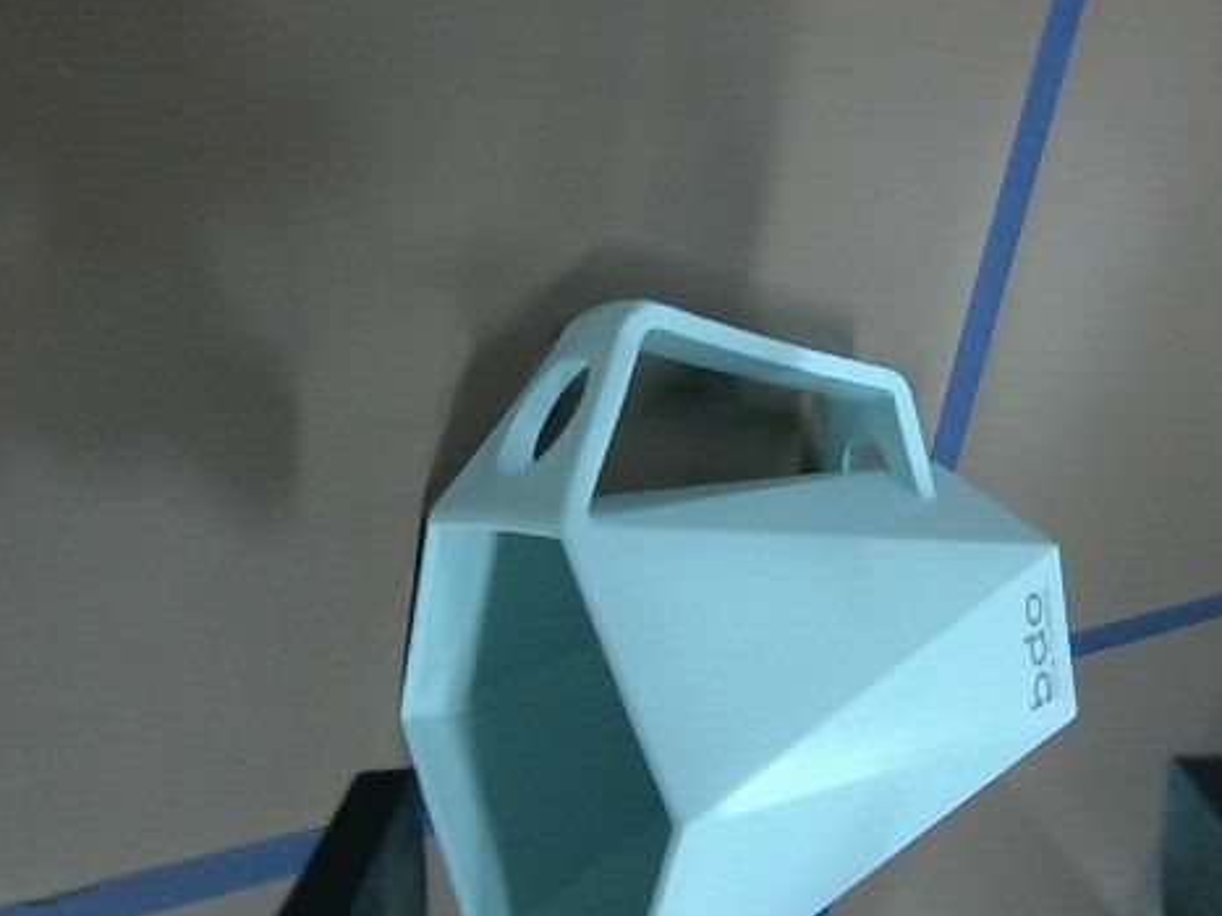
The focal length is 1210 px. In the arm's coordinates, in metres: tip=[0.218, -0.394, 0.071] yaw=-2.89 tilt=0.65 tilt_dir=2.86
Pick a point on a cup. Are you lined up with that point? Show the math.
Cup: pixel (739, 718)
Going straight down, the gripper lands at: (751, 755)
Offset right in the image ≈ 0.001 m
Offset up in the image ≈ 0.002 m
Image right, in the arm's axes = (cos(yaw), sin(yaw)) = (cos(-2.89), sin(-2.89)) = (-0.969, -0.249)
Image up, in the arm's axes = (-sin(yaw), cos(yaw)) = (0.249, -0.969)
Move = offset right * image right + offset up * image up = 0.001 * (-0.969, -0.249) + 0.002 * (0.249, -0.969) = (0.000, -0.002) m
Target = tip + move = (0.218, -0.394) + (0.000, -0.002) = (0.218, -0.396) m
Length of the move = sqrt(0.000^2 + (-0.002)^2) = 0.002 m
Lined up (within 0.02 m)? 0.002 < 0.02, so yes
